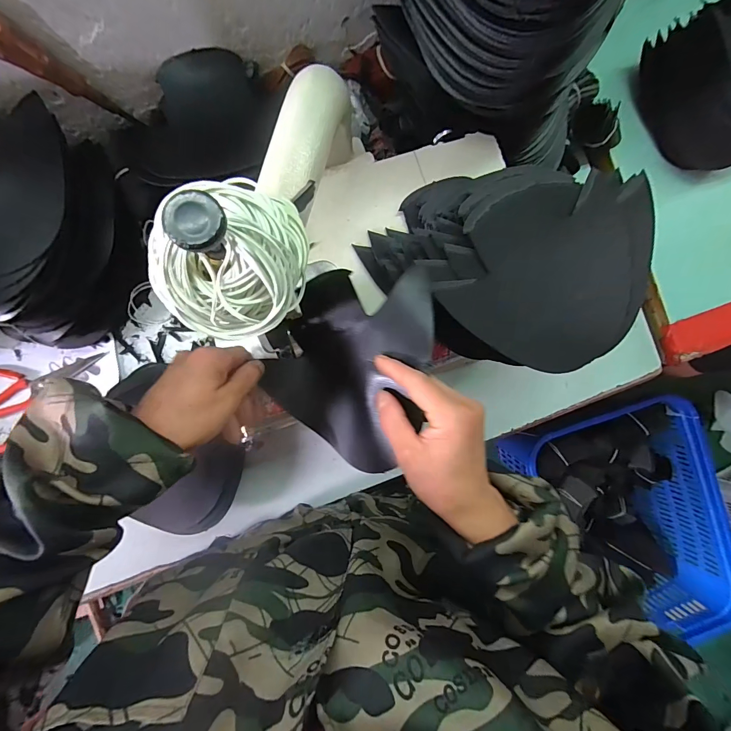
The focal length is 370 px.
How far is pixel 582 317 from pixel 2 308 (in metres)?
0.54

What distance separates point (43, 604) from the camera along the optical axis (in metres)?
0.25

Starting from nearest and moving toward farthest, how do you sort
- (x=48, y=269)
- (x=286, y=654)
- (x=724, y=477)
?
(x=286, y=654), (x=48, y=269), (x=724, y=477)

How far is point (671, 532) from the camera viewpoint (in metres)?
1.19

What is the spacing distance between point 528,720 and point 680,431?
1208mm

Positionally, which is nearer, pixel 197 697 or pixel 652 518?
pixel 197 697

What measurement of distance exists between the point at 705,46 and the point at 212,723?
83.9 cm

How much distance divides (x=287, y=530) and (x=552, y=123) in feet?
1.83

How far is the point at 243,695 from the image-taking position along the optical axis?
206mm

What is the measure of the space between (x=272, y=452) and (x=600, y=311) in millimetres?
408

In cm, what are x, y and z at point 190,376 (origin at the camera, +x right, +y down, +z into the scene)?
(-13.6, 0.9, 28.6)

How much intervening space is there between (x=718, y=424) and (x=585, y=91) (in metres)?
1.51

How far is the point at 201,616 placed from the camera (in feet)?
0.78

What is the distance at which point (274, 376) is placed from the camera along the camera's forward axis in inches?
14.39

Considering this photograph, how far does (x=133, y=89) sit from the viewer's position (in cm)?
42.0

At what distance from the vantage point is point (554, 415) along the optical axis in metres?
0.54

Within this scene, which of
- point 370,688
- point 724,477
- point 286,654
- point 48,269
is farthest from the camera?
point 724,477

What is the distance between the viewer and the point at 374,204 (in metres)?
0.37

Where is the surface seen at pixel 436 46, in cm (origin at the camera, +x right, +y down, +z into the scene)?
(6.0, -26.9, 31.2)

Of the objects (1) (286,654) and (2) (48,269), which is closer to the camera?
(1) (286,654)

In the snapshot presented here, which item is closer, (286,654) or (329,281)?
(286,654)

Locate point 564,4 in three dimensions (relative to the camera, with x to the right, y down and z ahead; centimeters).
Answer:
(13.6, -24.6, 25.3)

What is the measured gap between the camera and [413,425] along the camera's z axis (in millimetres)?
284
